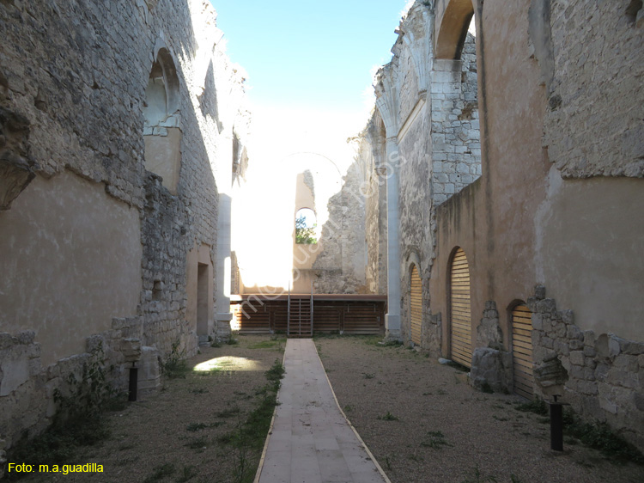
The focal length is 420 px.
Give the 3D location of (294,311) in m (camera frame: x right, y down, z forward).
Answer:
(-1.01, 2.52, 15.28)

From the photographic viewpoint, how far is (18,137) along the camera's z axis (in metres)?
3.58

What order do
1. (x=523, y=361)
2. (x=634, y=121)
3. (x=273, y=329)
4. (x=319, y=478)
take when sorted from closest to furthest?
(x=319, y=478), (x=634, y=121), (x=523, y=361), (x=273, y=329)

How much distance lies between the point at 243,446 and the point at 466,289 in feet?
19.3

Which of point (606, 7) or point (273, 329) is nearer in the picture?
point (606, 7)

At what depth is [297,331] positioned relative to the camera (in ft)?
48.4

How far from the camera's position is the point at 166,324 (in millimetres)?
8289

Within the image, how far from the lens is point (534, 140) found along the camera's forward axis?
229 inches

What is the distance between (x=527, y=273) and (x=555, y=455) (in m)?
2.65

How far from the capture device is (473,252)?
7969 mm

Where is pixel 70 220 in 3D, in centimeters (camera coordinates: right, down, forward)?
(-282, -24, 477)

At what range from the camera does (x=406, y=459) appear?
3871 mm

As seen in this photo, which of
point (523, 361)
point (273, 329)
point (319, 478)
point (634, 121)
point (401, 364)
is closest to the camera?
point (319, 478)

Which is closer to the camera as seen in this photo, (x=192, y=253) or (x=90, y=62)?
(x=90, y=62)

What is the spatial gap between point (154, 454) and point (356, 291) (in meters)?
18.6

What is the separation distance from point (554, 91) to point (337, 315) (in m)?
11.5

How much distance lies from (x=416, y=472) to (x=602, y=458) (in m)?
1.78

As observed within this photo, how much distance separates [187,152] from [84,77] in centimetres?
511

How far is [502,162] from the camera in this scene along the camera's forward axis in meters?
6.79

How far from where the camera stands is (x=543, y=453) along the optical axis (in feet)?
13.1

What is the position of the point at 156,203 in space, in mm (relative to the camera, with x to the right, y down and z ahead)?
(-2970, -686, 7621)

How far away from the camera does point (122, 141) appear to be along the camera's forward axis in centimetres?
616
